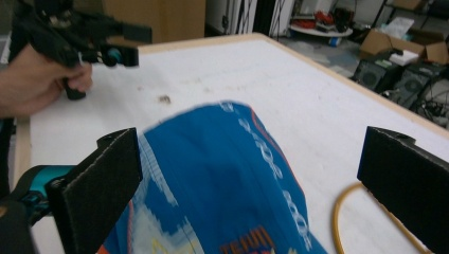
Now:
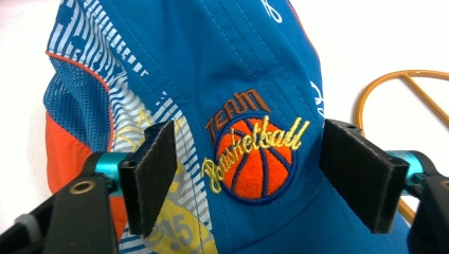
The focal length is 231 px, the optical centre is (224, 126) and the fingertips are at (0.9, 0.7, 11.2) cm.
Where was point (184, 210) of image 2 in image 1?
out of view
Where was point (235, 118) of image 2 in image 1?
[249, 248]
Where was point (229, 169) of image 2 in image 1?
out of view
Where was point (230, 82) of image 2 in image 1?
[245, 218]
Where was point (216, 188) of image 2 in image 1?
out of view
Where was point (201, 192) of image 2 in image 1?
out of view
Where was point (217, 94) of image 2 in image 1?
[234, 227]
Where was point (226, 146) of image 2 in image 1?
out of view
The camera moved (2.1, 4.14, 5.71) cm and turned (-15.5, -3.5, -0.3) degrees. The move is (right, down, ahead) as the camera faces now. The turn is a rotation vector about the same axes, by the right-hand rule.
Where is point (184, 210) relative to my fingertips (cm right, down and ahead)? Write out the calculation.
Same point in image 1: out of view, so can't triangulate
Estimated depth ~ 10.3 cm
Right of the camera = (x - centre x) * depth / focal length = (184 - 224) * 10.3 / 231 = -1.8 cm
Down from the camera = (y - centre y) * depth / focal length = (210 - 126) * 10.3 / 231 = 3.7 cm
From the fingertips = (right, down, depth) - fingertips = (-1.8, 3.7, 10.3) - (0.9, 0.7, 11.2) = (-2.7, 3.0, -0.9) cm
Is that point where the fingertips would close? no
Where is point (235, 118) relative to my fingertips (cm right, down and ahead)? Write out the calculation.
Same point in image 1: (249, 248)
Lens distortion: small
With the camera's turn undone = (249, 248) rotated by (15.5, 3.5, 0.3) degrees = (260, 177)
Shift in y = 177 - 118 = 59 px
Pixels from centre = 177 - 126 = 51 px
Depth = (focal length * move down - pixels from centre * move ahead) / shift = (231 * 4.14 - 51 * 5.71) / 59 = (956.34 - 291.21) / 59 = 665.13 / 59 = 11.3 cm
Right of the camera = (x - centre x) * depth / focal length = (235 - 224) * 11.3 / 231 = 0.5 cm
Down from the camera = (y - centre y) * depth / focal length = (118 - 126) * 11.3 / 231 = -0.4 cm
From the fingertips = (right, down, depth) - fingertips = (0.5, -0.4, 11.3) - (0.9, 0.7, 11.2) = (-0.4, -1.1, 0.1) cm
Is that point where the fingertips would close? maybe
